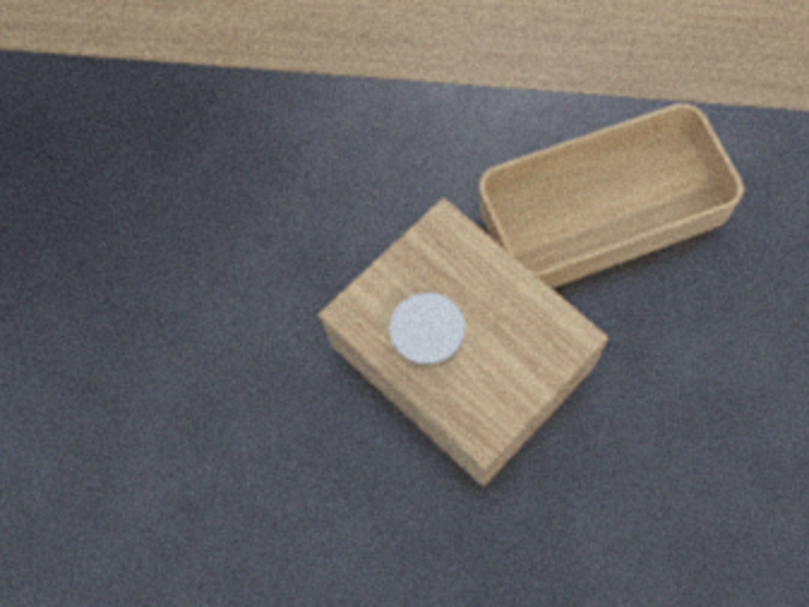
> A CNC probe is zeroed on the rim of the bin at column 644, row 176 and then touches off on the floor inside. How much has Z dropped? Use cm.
Approximately 3.6 centimetres.
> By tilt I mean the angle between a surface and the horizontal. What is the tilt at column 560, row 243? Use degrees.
Approximately 0°.
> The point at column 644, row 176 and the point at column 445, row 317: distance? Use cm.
Approximately 25.7 centimetres.
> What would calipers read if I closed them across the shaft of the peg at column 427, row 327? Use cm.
Approximately 5.3 centimetres.
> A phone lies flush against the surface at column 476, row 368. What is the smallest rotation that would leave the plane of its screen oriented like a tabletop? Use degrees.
Approximately 0°.
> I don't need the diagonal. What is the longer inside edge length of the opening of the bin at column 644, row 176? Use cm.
Approximately 20.2 centimetres.
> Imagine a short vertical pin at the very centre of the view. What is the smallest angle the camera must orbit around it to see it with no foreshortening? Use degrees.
Approximately 68°.
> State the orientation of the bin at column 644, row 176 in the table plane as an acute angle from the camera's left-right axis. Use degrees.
Approximately 20°.
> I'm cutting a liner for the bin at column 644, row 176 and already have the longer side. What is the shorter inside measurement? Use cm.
Approximately 9.9 centimetres.
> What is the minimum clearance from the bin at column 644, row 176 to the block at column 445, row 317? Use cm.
Approximately 0.7 centimetres.
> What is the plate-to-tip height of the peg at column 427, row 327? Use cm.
Approximately 1.7 centimetres.
